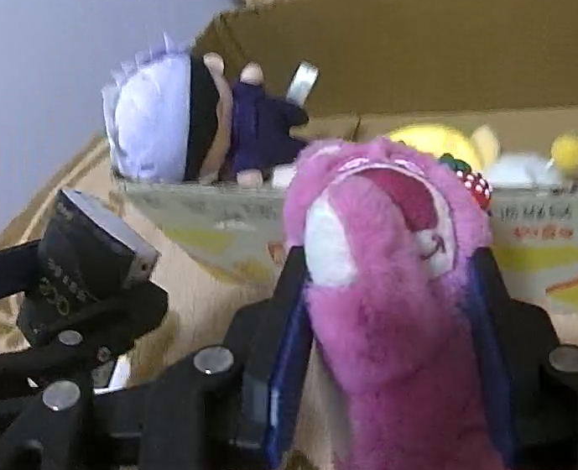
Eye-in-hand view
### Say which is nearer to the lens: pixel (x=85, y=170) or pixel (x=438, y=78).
Pixel (x=438, y=78).

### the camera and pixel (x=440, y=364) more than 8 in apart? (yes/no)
No.

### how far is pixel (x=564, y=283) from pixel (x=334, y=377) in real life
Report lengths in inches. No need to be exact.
6 in.

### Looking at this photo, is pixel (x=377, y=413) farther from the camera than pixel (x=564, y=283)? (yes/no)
No.

